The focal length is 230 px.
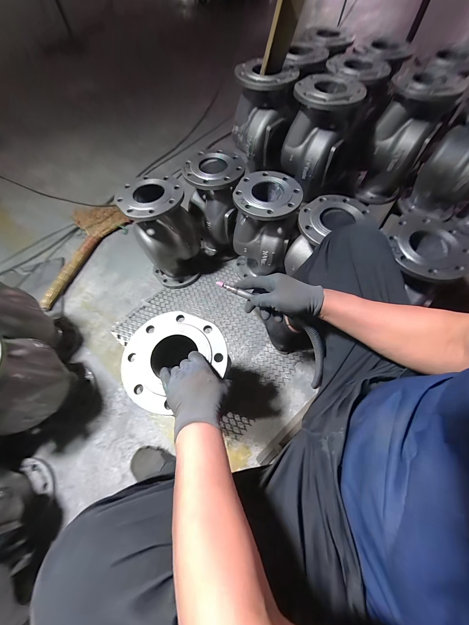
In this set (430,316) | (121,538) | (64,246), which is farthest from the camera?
(64,246)

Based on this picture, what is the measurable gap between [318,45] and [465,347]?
1.28 metres

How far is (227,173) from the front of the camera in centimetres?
76.5

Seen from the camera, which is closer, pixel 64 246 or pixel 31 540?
pixel 31 540

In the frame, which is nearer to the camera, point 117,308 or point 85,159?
point 117,308

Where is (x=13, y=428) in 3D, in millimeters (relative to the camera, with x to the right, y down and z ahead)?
(-565, 297, 588)

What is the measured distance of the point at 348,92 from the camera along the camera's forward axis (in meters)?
0.70

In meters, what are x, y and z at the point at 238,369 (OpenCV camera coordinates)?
(0.016, 0.205, 0.828)

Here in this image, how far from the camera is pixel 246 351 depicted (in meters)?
0.87

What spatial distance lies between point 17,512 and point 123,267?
0.87 meters

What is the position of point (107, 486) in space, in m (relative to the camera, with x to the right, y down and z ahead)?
(-0.380, 0.520, 0.690)

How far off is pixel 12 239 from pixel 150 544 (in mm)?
1781

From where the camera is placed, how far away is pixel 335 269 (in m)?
0.47

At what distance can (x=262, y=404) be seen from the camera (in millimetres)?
778

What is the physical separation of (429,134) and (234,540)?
1.20 metres

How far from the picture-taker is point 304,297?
425mm

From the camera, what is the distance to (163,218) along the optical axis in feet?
2.52

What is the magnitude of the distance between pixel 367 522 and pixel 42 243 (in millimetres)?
1505

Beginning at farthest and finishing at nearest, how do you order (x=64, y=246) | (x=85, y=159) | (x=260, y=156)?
(x=85, y=159)
(x=64, y=246)
(x=260, y=156)

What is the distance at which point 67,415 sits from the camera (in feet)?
2.49

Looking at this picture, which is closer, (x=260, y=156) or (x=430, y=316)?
(x=430, y=316)

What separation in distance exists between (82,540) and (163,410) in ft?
0.67

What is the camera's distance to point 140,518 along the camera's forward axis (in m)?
0.26
